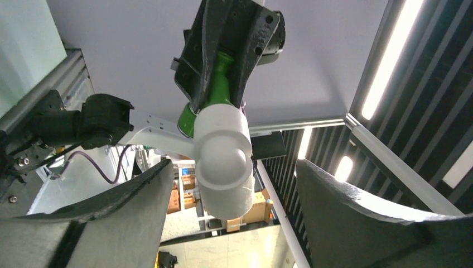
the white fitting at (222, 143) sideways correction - 6 millimetres to the left
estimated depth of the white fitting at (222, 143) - 134 millimetres
